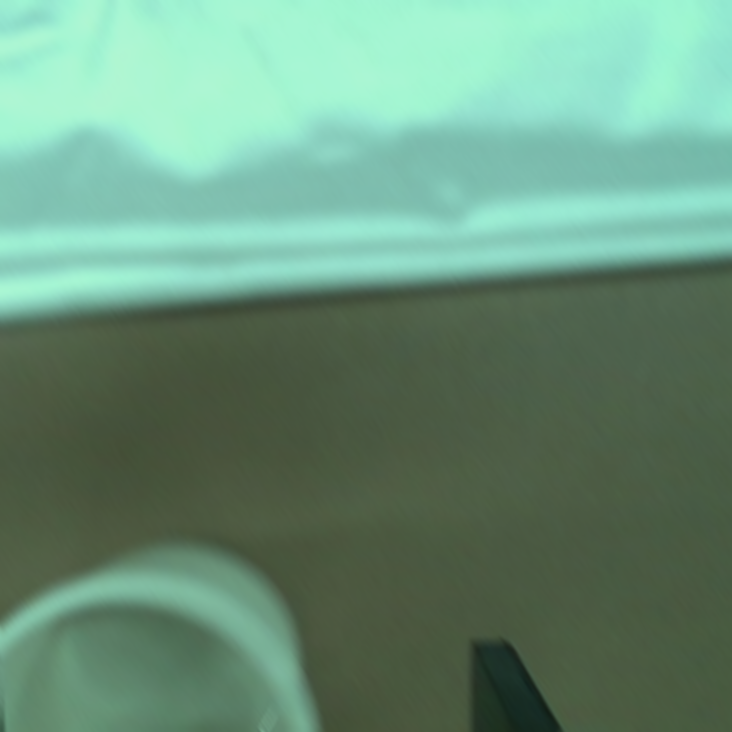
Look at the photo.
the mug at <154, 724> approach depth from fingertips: 104 millimeters
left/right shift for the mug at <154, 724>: left by 36 millimeters
